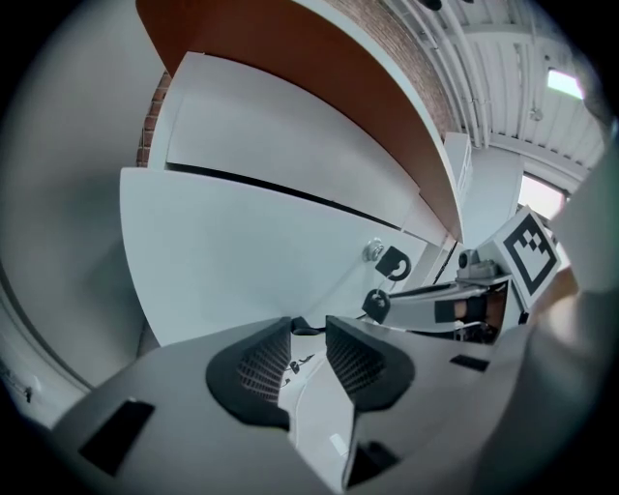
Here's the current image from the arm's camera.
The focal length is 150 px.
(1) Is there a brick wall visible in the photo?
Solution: Yes, there is
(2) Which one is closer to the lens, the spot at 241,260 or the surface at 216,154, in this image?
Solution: The surface at 216,154.
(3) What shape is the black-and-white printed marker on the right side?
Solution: Square
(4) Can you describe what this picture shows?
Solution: A fisheye view from a gripper with black ribbed fingers facing white furniture panels, with a reddish-brown surface, brick wall and white ceiling beyond.
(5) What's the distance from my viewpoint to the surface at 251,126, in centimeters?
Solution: 7.5 centimeters.
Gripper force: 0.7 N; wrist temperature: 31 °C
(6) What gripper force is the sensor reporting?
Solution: The gripper force reading is 0.7 N.
